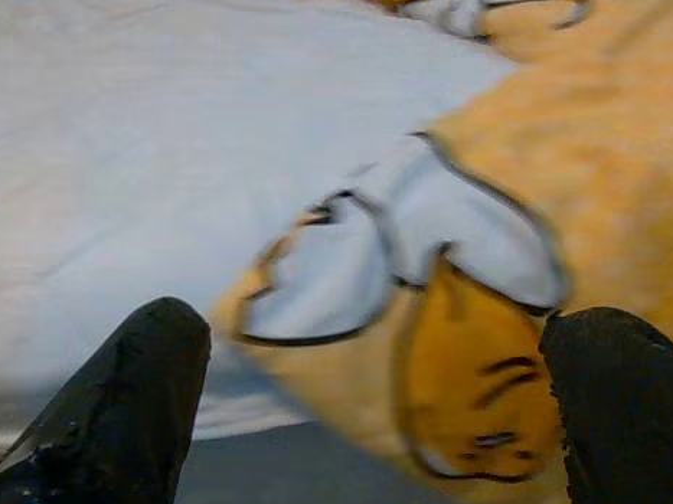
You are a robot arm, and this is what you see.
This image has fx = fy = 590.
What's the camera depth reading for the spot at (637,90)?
39.7 centimeters
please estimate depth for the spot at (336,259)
37.2 centimeters
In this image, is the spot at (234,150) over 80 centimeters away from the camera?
Nope
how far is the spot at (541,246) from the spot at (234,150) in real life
26.5 centimeters
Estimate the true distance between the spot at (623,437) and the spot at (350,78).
52.3 centimeters
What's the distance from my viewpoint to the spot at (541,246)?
35.2 centimeters
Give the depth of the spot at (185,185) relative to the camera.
46.3 centimeters
